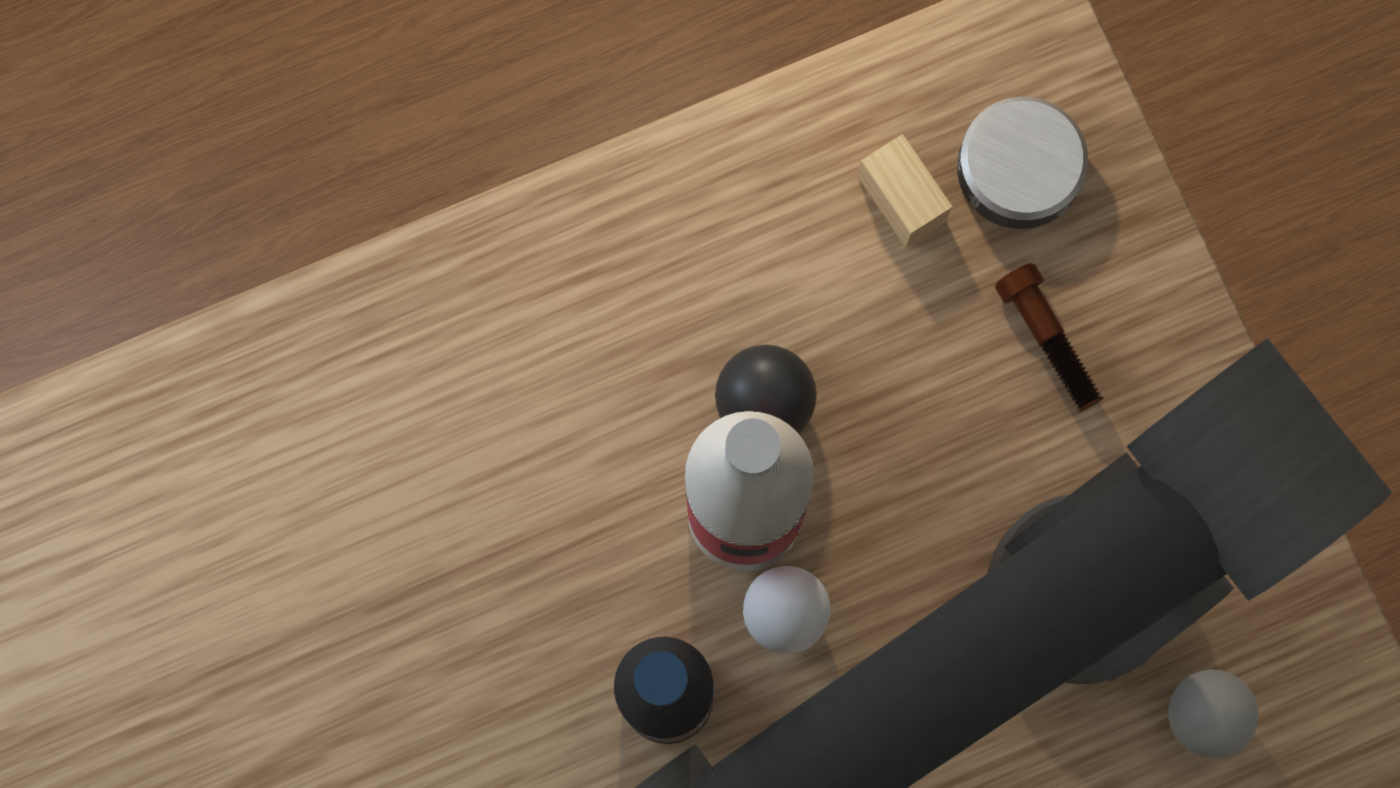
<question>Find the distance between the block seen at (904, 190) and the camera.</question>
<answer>5.3 ft</answer>
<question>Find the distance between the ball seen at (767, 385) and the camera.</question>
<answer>5.1 ft</answer>
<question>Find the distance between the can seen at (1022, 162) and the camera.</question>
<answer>5.3 ft</answer>
